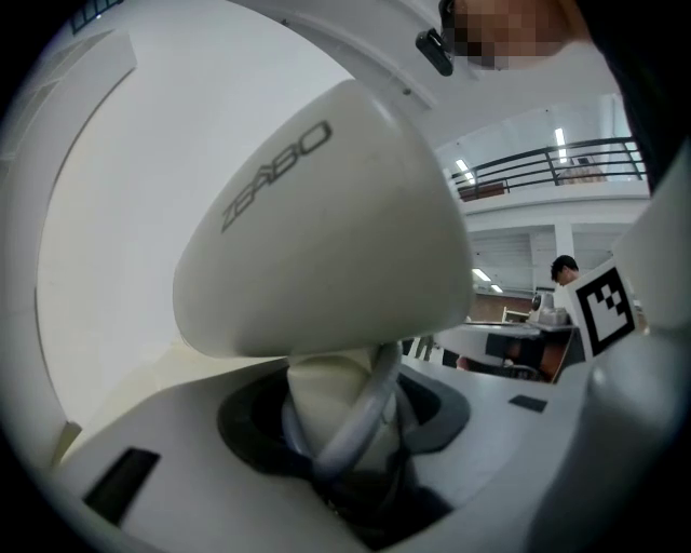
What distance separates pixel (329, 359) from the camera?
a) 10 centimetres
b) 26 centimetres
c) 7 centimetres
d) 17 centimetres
c
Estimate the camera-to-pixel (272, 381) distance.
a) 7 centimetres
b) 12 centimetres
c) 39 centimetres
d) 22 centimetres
a
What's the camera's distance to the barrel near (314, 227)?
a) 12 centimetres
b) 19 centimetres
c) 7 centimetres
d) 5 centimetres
d
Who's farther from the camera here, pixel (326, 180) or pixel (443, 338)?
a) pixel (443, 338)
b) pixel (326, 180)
a
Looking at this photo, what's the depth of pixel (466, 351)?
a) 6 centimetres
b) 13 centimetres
b
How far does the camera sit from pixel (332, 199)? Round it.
4 centimetres
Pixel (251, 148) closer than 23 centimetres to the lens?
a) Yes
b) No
b
